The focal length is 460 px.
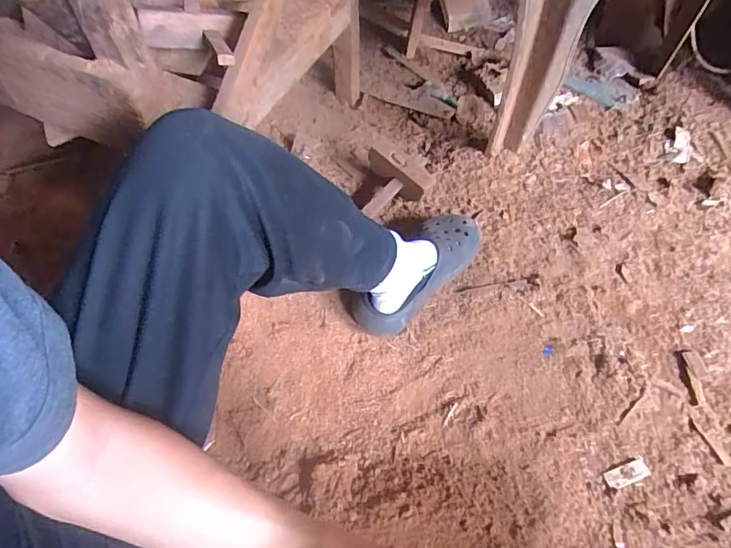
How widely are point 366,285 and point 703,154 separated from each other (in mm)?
787

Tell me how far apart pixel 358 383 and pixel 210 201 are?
0.424 meters

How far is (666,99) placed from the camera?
1.023 meters

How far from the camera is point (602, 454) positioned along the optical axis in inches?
25.18

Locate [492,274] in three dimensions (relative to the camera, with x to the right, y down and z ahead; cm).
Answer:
(21.6, 0.1, 78.8)

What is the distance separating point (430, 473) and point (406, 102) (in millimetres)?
784

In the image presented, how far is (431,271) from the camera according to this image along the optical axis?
0.695 m

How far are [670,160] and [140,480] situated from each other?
103.6 cm

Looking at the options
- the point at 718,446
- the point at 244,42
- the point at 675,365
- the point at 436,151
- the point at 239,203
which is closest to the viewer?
the point at 239,203

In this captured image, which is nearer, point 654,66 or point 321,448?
point 321,448

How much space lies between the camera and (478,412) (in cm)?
66.6

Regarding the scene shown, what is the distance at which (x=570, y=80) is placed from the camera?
1.068m

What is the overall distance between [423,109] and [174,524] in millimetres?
942

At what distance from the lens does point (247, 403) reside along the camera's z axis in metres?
0.668

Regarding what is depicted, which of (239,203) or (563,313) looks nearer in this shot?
(239,203)

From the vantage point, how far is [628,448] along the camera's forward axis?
645 millimetres

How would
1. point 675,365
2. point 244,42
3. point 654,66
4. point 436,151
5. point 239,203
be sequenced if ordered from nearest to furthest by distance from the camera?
point 239,203, point 244,42, point 675,365, point 436,151, point 654,66

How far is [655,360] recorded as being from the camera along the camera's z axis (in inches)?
28.68

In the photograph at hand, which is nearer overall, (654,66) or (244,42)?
(244,42)

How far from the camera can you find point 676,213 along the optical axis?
2.809 ft

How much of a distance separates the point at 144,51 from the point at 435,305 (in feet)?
1.725

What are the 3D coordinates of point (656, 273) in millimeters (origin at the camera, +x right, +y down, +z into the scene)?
(501, -1, 797)

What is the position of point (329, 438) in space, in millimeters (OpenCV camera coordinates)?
(-50, 228, 642)
